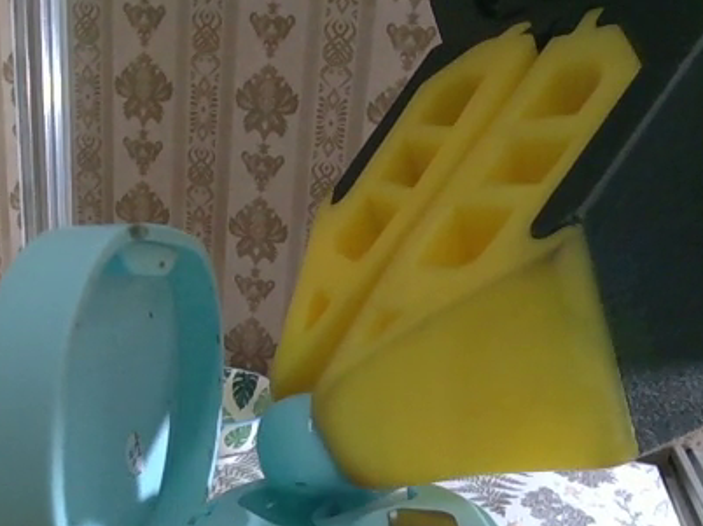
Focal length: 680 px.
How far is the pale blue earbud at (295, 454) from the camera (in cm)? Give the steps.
True span ≈ 1.3 cm
Edge pixels: (269, 406), (317, 494)
Span in pixels = √((317 - 269)² + (494 - 406)²) = 100 px
Distance from the camera = focal length · true span / span in pixels = 680 · 1.3 / 100 = 8.8 cm
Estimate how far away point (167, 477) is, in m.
0.10
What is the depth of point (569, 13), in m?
0.10
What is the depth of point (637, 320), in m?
0.08
